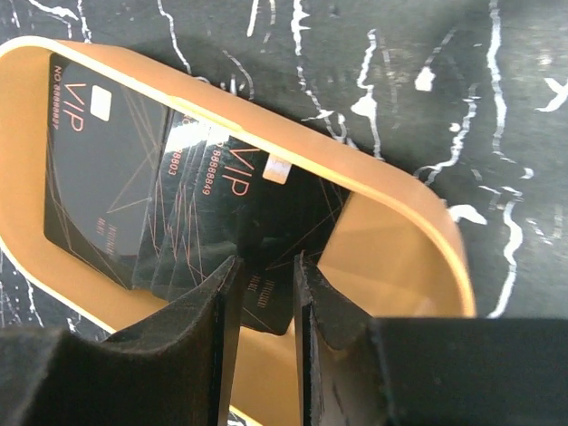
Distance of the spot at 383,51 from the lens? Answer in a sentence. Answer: Its depth is about 130mm.
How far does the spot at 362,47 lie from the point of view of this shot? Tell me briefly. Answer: 132mm.
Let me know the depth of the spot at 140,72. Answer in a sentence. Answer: The depth is 134mm.
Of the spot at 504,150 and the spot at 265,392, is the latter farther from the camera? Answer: Yes.
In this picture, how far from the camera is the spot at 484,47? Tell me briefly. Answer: Estimated at 119mm.
